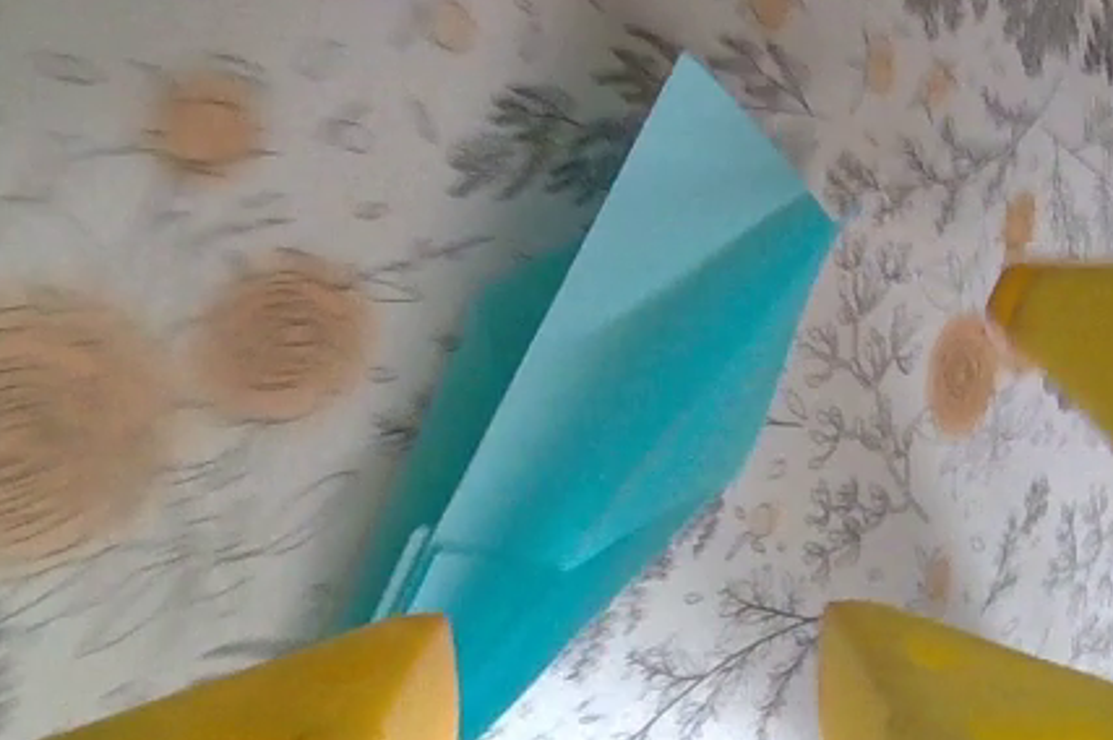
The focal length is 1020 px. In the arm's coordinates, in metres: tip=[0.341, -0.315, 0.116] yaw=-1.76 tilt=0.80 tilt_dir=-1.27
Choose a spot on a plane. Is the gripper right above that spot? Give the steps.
Plane: at (624, 376)
Where the gripper would land: (224, 451)
Gap right in the image ~ 0.077 m
Gap up in the image ~ 0.004 m
Image right, in the arm's axes = (cos(yaw), sin(yaw)) = (cos(-1.76), sin(-1.76)) = (-0.188, -0.982)
Image up, in the arm's axes = (-sin(yaw), cos(yaw)) = (0.982, -0.188)
Move = gap right * image right + gap up * image up = 0.077 * (-0.188, -0.982) + 0.004 * (0.982, -0.188) = (-0.011, -0.076) m
Goal = tip + move = (0.341, -0.315) + (-0.011, -0.076) = (0.330, -0.391) m
Length of the move = sqrt((-0.011)**2 + (-0.076)**2) = 0.077 m
Lined up (within 0.02 m)? 0.077 >= 0.02, so no
